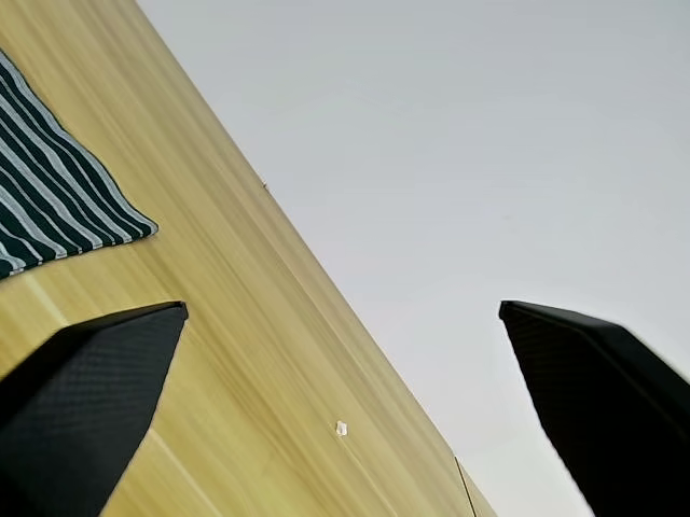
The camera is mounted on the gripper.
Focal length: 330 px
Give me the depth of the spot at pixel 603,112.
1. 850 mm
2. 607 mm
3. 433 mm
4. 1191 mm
2. 607 mm

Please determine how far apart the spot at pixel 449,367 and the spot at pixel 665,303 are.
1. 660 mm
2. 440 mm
2. 440 mm

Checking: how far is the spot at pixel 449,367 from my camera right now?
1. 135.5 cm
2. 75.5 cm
2. 75.5 cm

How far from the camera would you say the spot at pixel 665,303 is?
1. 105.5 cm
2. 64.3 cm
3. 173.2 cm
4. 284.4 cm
2. 64.3 cm

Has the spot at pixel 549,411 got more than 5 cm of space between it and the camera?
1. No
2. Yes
2. Yes

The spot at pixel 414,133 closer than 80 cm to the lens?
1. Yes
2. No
1. Yes

